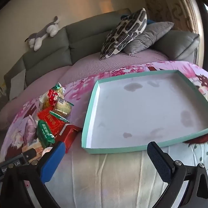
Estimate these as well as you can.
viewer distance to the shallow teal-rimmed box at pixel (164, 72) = 27.3 centimeters
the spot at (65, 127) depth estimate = 21.9 centimeters
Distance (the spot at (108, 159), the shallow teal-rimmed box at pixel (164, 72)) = 30.5 centimeters
